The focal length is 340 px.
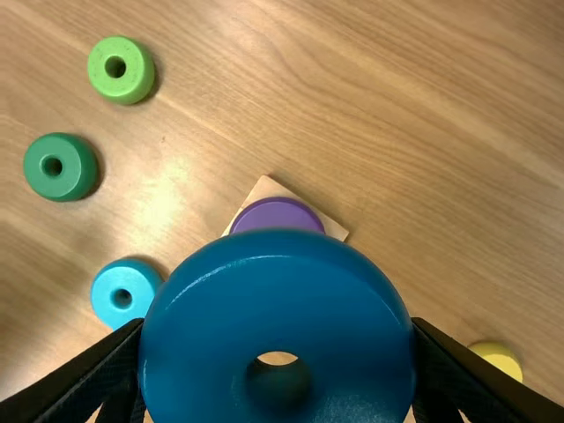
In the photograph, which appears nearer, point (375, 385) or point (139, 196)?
point (375, 385)

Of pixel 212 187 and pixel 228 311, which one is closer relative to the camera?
pixel 228 311

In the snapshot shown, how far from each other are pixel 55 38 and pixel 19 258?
199 millimetres

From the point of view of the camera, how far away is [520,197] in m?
0.284

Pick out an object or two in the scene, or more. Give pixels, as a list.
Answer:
- dark blue ring [264, 307]

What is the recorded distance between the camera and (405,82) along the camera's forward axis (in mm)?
280

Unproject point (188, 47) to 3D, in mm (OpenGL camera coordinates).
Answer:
(-74, 140, -287)

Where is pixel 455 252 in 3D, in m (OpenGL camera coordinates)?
(0.153, -0.034, -0.291)

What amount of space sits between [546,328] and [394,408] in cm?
30.2

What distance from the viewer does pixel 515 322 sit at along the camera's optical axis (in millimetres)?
294

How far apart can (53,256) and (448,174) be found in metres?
0.355

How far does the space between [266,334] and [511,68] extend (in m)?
0.315

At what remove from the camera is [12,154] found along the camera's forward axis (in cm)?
30.2

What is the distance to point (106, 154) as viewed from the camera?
11.73 inches

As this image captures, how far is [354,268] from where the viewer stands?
0.071 m

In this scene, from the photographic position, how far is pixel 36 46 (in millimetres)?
293

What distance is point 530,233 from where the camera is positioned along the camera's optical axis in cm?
28.7
